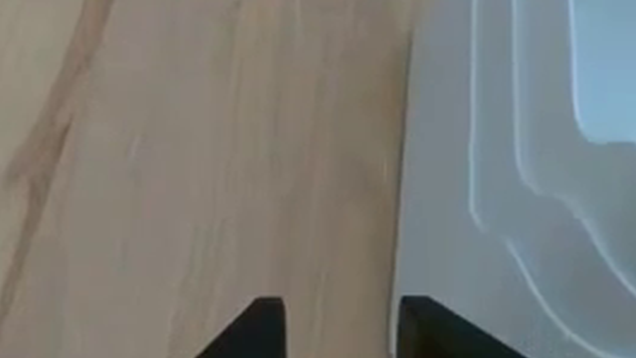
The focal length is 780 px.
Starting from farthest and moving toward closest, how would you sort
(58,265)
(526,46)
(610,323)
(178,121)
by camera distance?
(178,121) > (58,265) > (526,46) > (610,323)

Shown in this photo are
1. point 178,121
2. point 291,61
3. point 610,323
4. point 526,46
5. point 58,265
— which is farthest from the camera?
point 291,61

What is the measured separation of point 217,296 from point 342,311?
0.04 m

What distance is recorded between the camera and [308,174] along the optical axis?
27.1 centimetres

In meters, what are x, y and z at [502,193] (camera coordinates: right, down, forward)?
(0.043, 0.003, 0.187)

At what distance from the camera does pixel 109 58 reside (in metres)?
0.26

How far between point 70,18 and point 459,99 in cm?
13.4

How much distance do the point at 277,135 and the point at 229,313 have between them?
70 mm

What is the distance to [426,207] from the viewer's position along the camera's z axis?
0.796 ft

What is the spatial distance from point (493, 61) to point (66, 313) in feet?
0.45

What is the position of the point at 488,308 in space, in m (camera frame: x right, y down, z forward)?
(0.040, 0.031, 0.188)

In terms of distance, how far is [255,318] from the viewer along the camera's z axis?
9.6 cm

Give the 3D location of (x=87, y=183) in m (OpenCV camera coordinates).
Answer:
(-0.071, 0.002, 0.236)

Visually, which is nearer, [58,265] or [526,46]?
[526,46]

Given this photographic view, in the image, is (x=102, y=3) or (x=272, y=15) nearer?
(x=102, y=3)

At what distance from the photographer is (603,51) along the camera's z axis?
12.42 inches

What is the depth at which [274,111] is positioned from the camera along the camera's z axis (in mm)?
279

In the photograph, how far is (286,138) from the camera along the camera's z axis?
0.28m

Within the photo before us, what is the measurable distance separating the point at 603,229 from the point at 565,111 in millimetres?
29

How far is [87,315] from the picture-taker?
0.706ft

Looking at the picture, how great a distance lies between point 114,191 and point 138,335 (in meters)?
0.05

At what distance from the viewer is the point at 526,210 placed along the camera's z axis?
176 mm

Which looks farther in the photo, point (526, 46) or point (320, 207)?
point (320, 207)
